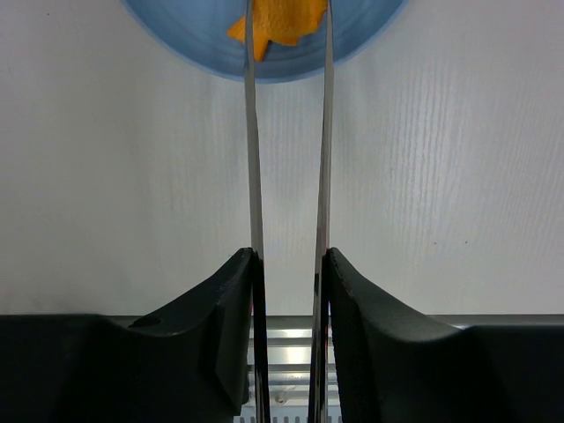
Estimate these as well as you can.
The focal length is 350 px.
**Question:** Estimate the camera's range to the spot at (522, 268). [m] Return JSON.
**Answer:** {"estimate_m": 0.28}

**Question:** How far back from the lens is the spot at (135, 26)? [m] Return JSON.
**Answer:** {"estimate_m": 0.23}

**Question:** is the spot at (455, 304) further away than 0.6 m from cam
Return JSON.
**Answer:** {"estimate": false}

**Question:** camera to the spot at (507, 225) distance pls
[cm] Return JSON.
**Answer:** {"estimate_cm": 27}

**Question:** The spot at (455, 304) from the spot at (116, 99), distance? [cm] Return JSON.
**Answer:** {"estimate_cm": 32}

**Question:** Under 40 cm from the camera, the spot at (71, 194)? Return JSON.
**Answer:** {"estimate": true}

